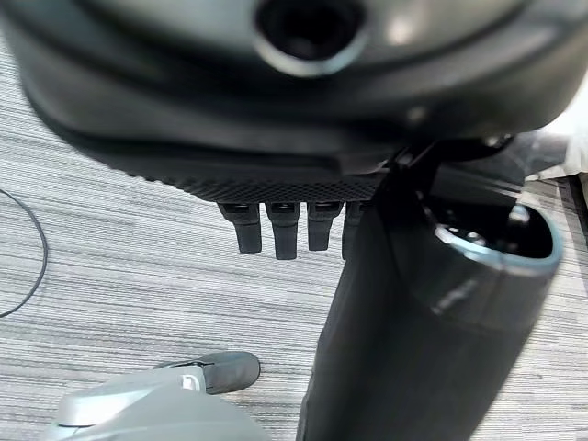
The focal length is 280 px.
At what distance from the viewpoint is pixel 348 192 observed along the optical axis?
3.37 inches

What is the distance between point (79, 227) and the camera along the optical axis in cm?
54.4

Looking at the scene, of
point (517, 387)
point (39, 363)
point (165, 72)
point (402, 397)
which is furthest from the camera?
point (517, 387)

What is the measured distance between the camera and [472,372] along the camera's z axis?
2.43 inches

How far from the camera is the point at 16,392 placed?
18.19 inches

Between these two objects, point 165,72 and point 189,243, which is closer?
point 165,72

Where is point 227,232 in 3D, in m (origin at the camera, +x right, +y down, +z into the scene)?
(-0.174, 0.004, 0.606)

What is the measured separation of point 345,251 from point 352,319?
0.211 ft

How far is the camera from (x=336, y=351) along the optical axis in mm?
79

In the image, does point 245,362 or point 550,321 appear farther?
point 550,321

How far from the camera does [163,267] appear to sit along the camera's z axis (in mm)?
559

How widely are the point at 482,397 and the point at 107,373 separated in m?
0.627

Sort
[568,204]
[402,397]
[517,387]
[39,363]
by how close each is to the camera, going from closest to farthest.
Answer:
1. [402,397]
2. [39,363]
3. [517,387]
4. [568,204]

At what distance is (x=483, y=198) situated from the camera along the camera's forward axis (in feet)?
0.197

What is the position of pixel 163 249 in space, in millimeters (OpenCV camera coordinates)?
(-294, 37, 567)

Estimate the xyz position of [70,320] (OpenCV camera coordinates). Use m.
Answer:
(-0.431, 0.162, 0.505)

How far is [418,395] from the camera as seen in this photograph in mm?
66

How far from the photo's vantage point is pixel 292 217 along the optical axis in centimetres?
13.2

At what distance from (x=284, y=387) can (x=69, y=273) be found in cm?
46.7

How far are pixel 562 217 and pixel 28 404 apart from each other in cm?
144.3

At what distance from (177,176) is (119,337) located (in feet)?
1.920

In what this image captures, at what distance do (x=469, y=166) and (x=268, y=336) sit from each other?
57.8 cm

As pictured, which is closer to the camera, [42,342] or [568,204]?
[42,342]
